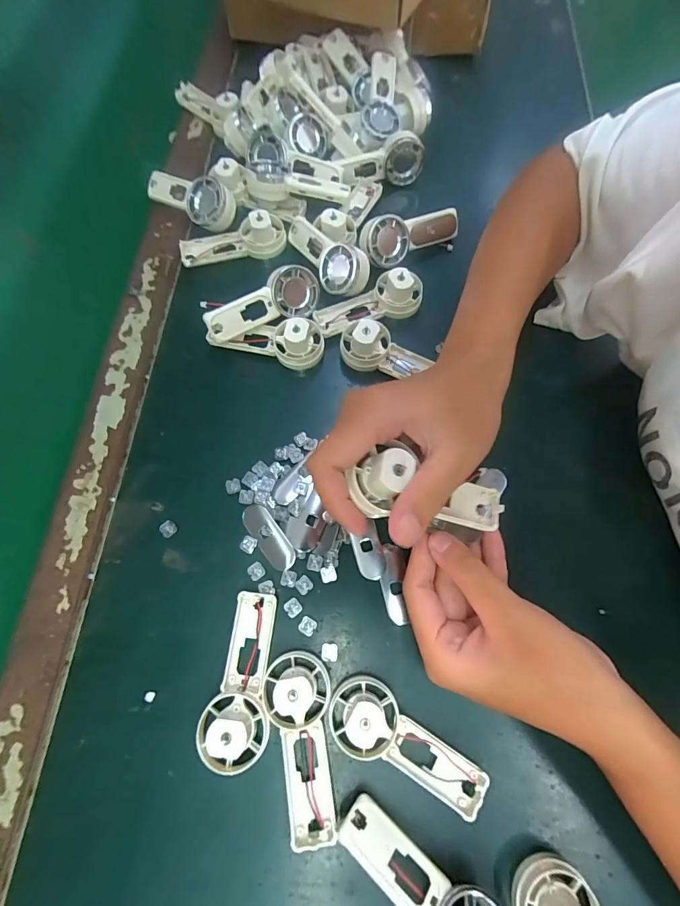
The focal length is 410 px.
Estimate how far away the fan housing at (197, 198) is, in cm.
37.3
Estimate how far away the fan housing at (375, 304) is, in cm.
33.1
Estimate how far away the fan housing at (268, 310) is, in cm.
32.5
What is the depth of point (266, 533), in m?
0.277
